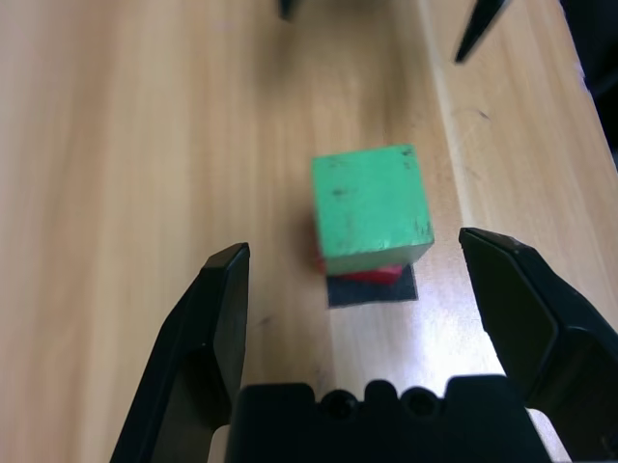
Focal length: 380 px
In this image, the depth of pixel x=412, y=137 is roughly 0.25m.
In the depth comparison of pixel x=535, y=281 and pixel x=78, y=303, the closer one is pixel x=535, y=281.
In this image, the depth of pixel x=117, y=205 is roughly 0.25m.
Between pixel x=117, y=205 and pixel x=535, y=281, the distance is 0.24m.
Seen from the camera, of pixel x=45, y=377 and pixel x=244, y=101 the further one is pixel x=244, y=101.
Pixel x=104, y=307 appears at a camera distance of 0.23m.
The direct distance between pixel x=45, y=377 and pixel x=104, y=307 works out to 0.05m.
